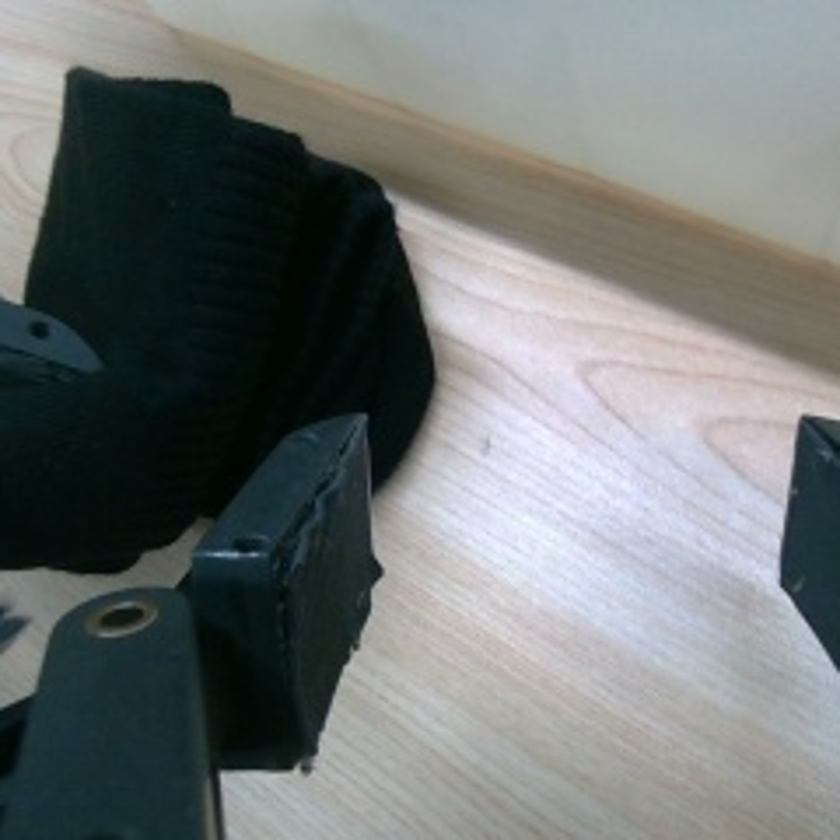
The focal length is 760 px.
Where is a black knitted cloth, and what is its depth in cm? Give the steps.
Pixel: (194, 351)
Opposite edges: (51, 565), (307, 151)
Size in pixels = sqrt((307 - 51)^2 + (565 - 151)^2) = 487 px
Physical size: about 8.0 cm
Distance from the camera = focal length * physical size / size in pixels = 760 * 8.0 / 487 = 12.5 cm
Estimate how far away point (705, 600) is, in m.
0.141
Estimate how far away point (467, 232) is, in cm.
18.4
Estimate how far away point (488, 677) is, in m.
0.142
